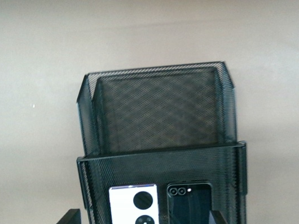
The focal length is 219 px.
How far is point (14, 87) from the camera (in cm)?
45.4
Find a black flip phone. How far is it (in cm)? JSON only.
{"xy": [190, 207], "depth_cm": 34.4}
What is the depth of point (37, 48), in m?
0.441
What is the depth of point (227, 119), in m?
0.381
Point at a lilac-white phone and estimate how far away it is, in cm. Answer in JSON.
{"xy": [134, 210], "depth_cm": 34.3}
